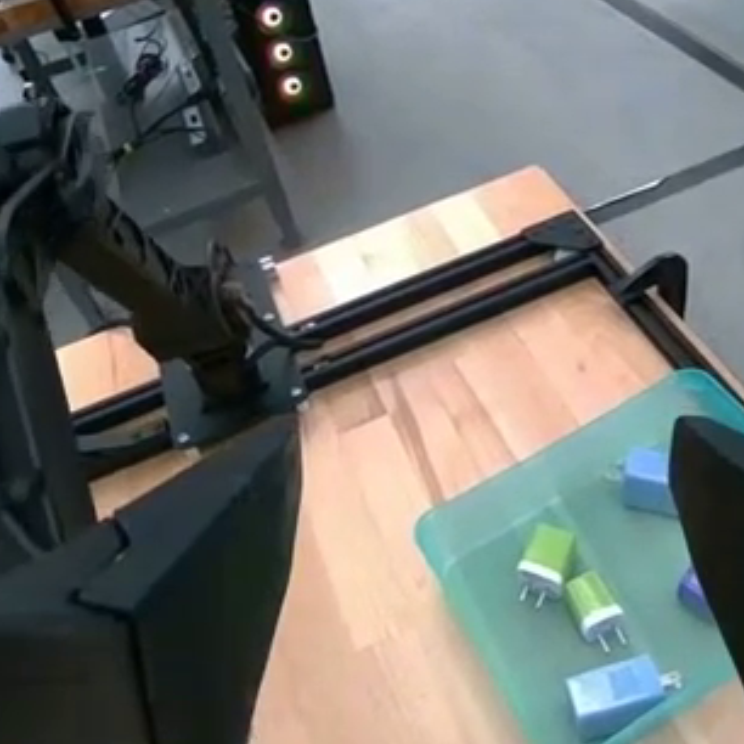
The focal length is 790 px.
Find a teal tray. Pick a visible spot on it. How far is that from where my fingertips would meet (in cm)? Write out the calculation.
Where the fingertips would meet: at (498, 449), depth ≈ 10.9 cm
Teal tray: at (558, 489), depth ≈ 59.2 cm
Ahead = object depth - fingertip depth = 59.2 - 10.9 = 48.3 cm
Right of the fingertips ≈ 9.2 cm
Down from the fingertips ≈ 11.3 cm
Straight-line distance = sqrt(ahead^2 + right^2 + down^2) = sqrt(48.3^2 + 9.2^2 + 11.3^2) = 50.5 cm
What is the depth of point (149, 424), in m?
0.713
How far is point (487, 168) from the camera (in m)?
2.300
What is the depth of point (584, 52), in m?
2.646
